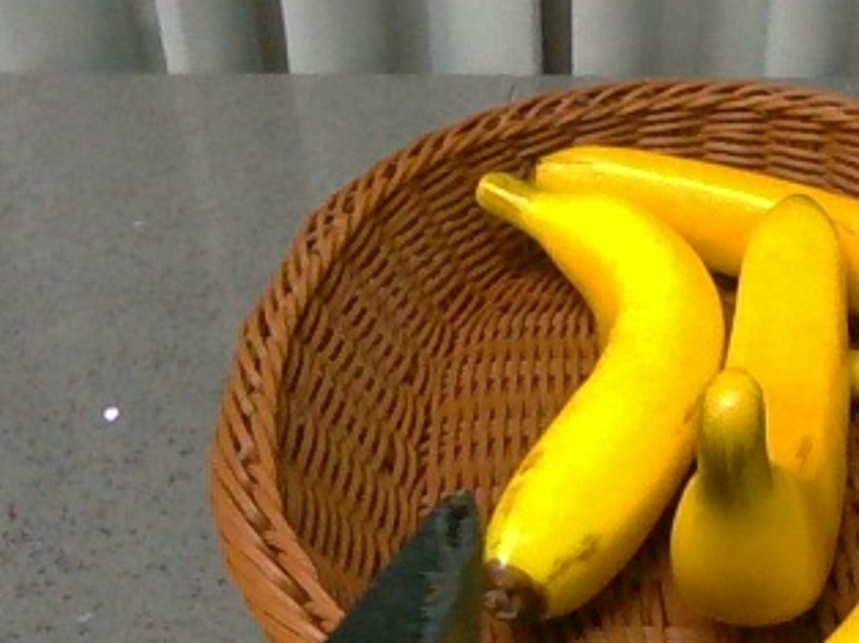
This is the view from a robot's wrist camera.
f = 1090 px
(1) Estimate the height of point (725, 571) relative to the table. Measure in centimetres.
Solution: 3.8cm
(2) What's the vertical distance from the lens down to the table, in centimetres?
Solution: 22.9cm
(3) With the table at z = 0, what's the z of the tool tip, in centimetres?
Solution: 15.9cm
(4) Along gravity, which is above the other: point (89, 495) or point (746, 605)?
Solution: Point (746, 605)
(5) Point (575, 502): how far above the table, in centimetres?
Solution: 4.1cm
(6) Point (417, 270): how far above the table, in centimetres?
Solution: 3.4cm
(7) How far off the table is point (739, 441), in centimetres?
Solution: 7.5cm
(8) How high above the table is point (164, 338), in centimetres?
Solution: 0.0cm
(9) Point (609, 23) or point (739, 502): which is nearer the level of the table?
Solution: Point (609, 23)
